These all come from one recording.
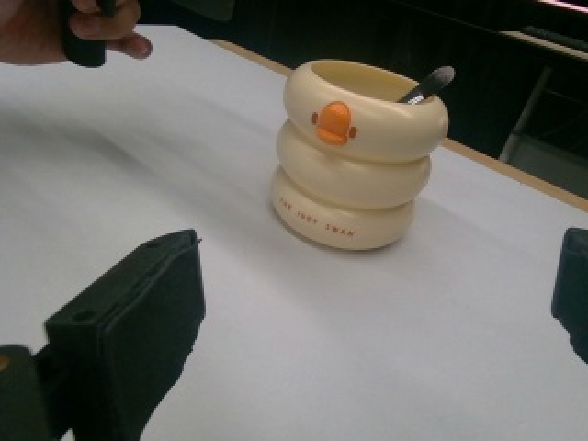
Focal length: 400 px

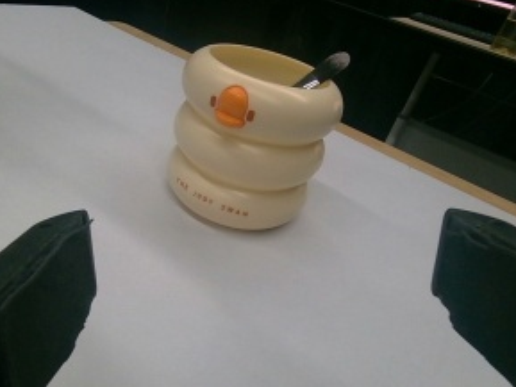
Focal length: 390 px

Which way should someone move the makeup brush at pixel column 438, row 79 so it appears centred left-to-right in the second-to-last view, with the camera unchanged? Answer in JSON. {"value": "left"}
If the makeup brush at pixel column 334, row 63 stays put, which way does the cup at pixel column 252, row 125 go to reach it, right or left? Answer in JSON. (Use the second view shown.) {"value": "right"}
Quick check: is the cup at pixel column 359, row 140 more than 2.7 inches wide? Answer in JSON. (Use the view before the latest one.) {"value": true}
